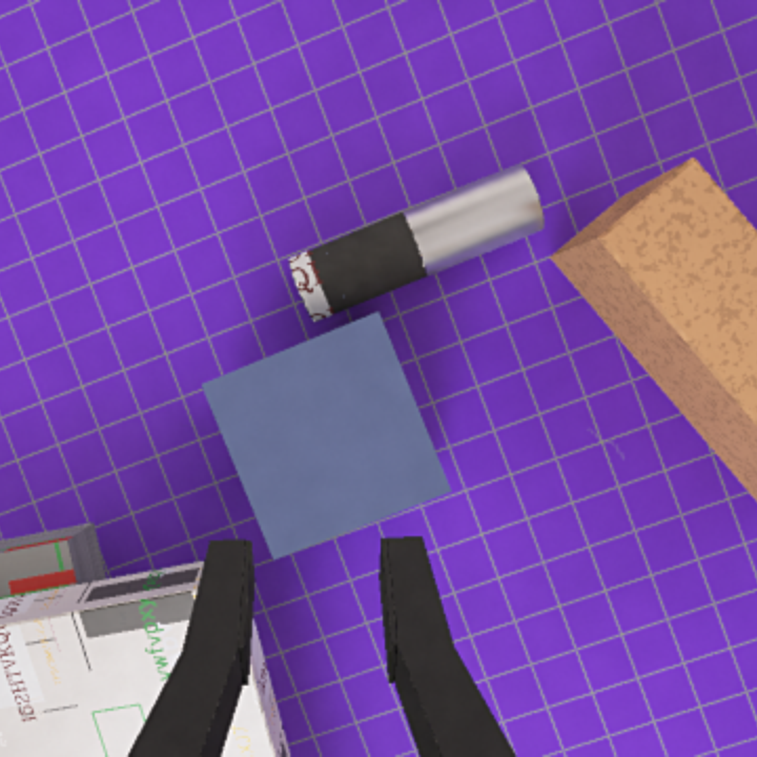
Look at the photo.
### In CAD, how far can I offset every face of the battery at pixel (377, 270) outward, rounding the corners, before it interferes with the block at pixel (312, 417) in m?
0.004

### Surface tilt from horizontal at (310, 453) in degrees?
0

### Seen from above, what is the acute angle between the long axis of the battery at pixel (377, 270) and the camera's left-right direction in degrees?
22

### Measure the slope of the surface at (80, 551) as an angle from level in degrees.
89

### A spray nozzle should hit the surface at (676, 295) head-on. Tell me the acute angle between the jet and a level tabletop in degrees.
90

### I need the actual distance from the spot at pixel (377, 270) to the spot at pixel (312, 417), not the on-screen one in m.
0.046

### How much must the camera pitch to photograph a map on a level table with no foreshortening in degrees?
4

